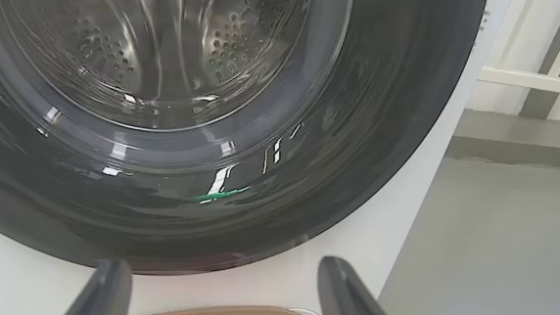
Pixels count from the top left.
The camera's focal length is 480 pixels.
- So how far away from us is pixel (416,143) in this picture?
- About 0.462 m.
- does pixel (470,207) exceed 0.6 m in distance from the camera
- Yep.
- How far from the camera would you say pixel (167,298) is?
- About 0.539 m.
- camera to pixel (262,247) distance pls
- About 0.477 m.
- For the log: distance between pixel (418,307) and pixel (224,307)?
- About 0.453 m.
